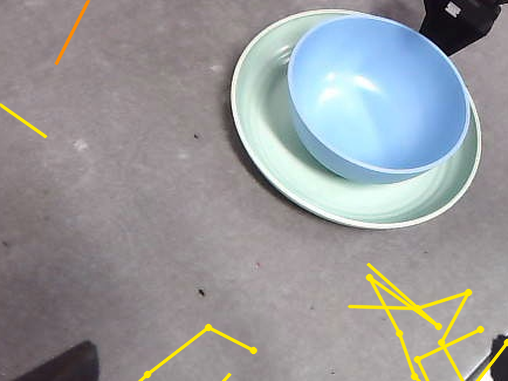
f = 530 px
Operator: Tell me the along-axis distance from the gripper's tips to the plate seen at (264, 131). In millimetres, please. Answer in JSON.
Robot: {"value_mm": 293}
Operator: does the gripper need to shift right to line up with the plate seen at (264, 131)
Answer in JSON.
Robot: {"value": false}
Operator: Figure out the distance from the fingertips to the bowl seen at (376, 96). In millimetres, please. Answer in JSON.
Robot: {"value_mm": 353}
